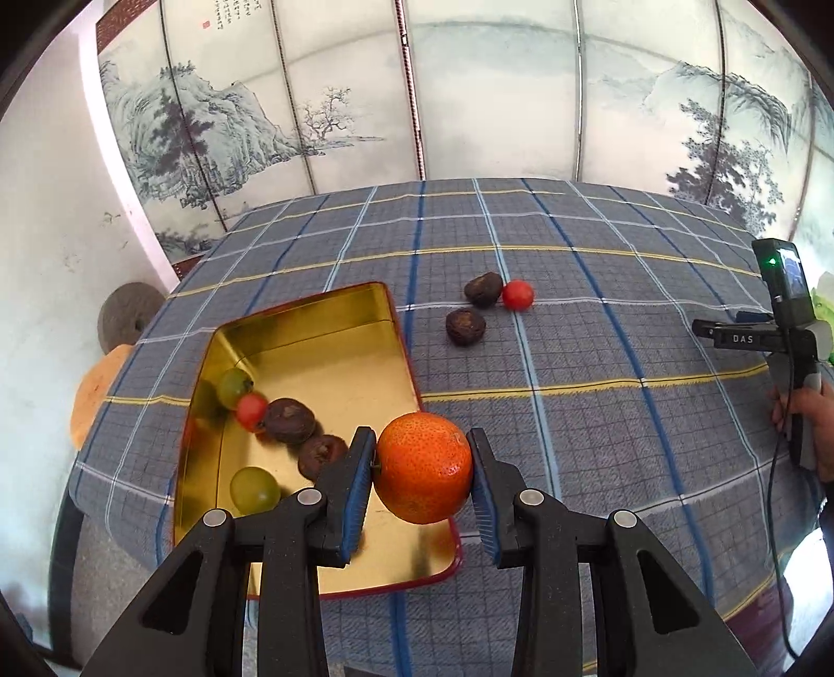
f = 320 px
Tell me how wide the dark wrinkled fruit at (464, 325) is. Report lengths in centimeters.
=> That'd be about 3.4 centimeters.
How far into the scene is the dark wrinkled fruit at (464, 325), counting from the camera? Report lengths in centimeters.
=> 26.7 centimeters or so.
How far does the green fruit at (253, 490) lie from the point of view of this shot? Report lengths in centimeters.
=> The depth is 17.4 centimeters.
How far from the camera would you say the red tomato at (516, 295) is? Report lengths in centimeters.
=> Looks like 28.6 centimeters.
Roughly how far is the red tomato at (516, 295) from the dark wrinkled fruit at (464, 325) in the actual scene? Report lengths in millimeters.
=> Roughly 65 millimeters in a straight line.
